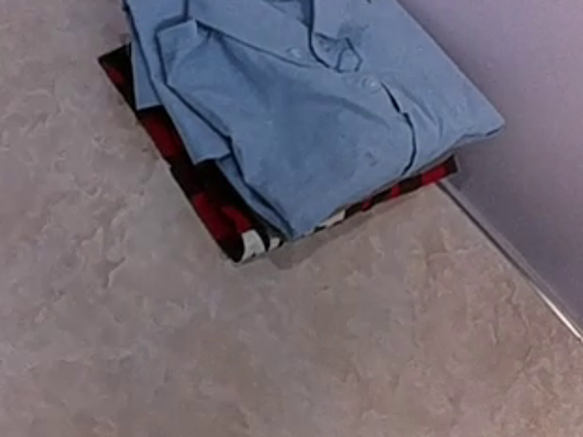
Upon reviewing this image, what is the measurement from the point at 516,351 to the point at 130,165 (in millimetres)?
363

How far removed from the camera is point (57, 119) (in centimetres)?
47.1

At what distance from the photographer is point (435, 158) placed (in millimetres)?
536

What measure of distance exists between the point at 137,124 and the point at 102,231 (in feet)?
0.337

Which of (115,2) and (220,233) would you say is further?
(115,2)

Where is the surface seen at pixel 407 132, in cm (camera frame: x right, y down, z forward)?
(8.8, -6.4, 49.1)

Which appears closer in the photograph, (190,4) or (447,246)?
(190,4)

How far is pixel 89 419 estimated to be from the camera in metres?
0.371

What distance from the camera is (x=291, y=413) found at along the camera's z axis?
43.4cm

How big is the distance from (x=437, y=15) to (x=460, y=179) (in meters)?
0.176

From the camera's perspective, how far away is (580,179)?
1.986ft

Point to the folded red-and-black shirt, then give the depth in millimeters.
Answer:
(188,184), 489 millimeters

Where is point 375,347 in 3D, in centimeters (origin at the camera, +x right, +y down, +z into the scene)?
(6.4, 9.8, 49.4)

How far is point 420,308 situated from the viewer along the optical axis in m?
0.535

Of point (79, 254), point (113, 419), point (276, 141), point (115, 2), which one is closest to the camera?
point (113, 419)

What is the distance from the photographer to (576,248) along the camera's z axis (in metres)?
0.639

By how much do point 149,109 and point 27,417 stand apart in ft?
0.836

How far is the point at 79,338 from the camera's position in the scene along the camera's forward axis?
0.395m
